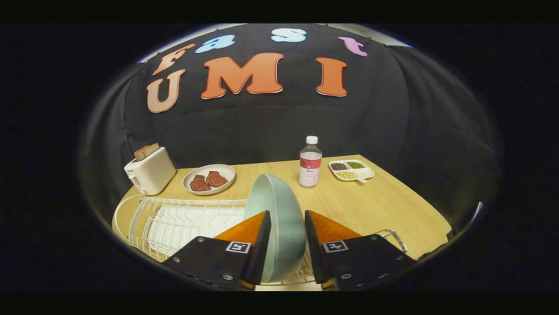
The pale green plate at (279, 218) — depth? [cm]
11.1 cm.
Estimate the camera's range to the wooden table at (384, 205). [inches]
12.3 in.
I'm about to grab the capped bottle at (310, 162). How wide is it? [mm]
57 mm.
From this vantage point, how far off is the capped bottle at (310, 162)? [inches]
14.4 in.
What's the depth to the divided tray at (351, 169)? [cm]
48.1 cm.
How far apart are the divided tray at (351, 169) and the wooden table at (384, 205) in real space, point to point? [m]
0.204 m.
